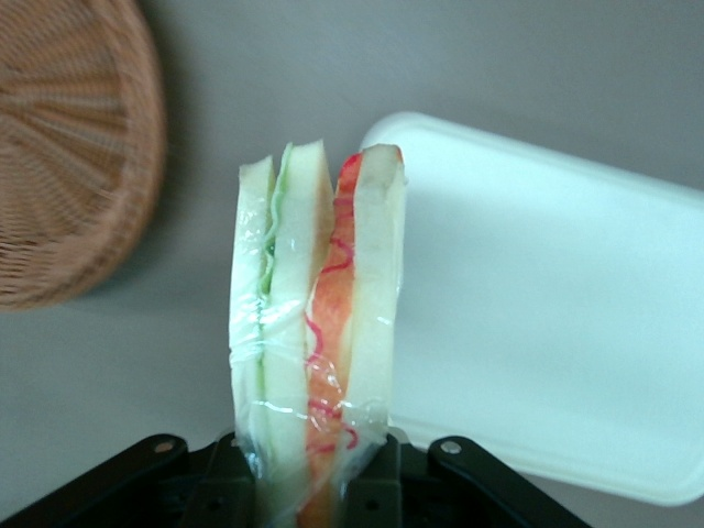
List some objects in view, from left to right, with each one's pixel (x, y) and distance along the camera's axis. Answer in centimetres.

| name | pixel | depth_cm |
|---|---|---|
| brown wicker basket | [83, 113] | 29.4 |
| white plastic tray | [550, 318] | 33.8 |

